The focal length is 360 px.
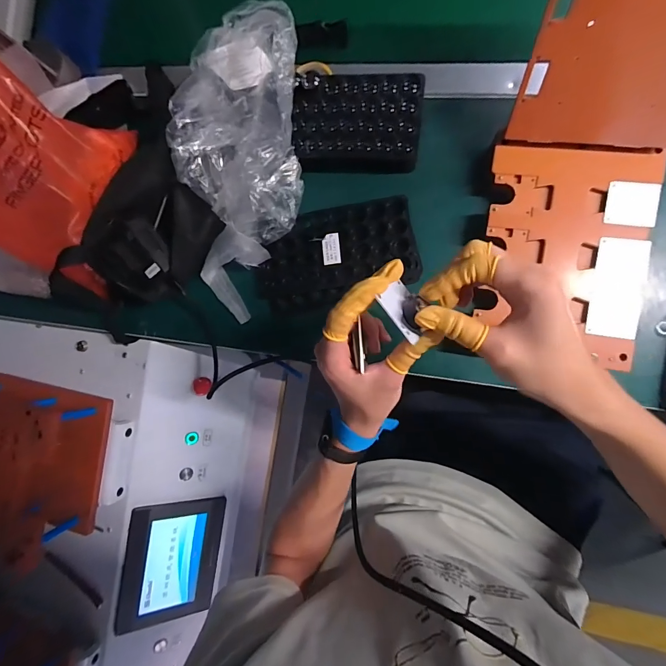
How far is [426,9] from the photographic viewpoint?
2.236 ft

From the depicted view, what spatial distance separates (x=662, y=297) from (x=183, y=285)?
1.875 ft

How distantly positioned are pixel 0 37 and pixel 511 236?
0.655 m

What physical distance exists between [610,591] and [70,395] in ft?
4.442

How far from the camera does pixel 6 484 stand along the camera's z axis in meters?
0.396

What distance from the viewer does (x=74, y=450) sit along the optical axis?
443mm

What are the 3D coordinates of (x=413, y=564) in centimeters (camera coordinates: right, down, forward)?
(7.2, 20.9, 32.9)

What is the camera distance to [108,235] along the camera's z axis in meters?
0.430

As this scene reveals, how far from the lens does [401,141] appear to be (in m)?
0.427

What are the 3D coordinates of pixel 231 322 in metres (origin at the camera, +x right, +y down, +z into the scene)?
(-0.139, -0.015, 0.491)

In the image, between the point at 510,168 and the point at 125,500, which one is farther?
the point at 125,500

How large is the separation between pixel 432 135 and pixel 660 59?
0.213m

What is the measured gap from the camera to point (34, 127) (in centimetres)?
39.4

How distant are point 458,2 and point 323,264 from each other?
24.15 inches

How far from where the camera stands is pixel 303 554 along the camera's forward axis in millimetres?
393

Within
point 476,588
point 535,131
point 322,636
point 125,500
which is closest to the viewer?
point 322,636

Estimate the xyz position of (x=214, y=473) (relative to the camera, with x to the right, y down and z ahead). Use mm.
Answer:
(-199, 235, 601)

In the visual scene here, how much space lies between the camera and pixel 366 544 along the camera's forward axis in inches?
15.84

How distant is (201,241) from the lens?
1.547 ft

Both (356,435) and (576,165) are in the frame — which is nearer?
(356,435)

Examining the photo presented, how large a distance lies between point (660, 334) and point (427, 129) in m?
0.365

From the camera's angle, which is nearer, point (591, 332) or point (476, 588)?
point (476, 588)

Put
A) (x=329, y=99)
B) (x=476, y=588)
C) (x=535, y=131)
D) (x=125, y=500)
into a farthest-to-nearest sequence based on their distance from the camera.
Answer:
(x=125, y=500) → (x=329, y=99) → (x=535, y=131) → (x=476, y=588)
